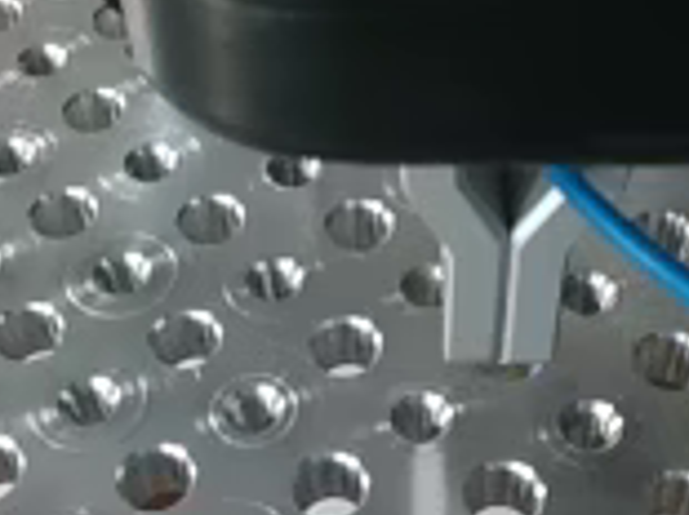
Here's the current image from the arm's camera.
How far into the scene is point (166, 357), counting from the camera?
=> Close to 6.8 in.
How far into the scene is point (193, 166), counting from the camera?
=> Close to 7.4 in.
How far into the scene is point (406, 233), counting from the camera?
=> Close to 7.0 in.
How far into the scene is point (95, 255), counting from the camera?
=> Close to 7.1 in.
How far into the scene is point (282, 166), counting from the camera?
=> Close to 7.5 in.
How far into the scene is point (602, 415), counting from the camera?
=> Close to 6.3 in.
